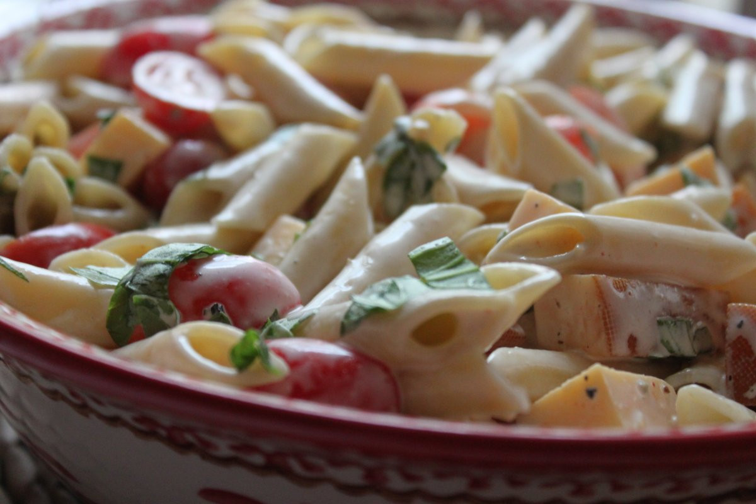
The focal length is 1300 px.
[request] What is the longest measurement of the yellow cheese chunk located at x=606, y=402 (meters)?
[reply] Around 0.023 m long.
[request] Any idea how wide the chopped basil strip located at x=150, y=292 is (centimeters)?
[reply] 1.0 cm or so.
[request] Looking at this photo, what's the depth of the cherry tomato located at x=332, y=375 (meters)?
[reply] 0.178 m or so.
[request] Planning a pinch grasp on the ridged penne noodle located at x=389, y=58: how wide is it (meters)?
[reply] 0.011 m, roughly.
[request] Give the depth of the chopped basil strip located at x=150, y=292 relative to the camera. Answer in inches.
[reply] Maybe 7.6 in.
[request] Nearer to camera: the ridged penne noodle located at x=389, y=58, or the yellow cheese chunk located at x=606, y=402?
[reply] I'd say the yellow cheese chunk.
